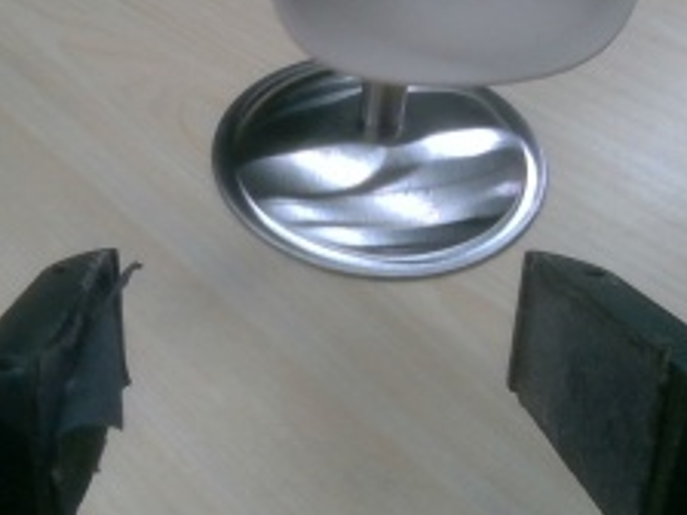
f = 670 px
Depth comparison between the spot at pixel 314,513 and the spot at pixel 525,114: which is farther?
the spot at pixel 525,114

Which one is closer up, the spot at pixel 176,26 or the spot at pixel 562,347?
the spot at pixel 562,347

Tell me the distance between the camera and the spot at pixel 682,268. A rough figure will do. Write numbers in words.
twenty-eight centimetres

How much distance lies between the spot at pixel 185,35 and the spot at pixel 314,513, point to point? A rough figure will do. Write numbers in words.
twenty-six centimetres

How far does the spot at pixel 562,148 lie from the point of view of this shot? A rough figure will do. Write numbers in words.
thirty-one centimetres

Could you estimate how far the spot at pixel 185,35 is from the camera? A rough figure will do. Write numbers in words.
thirty-five centimetres

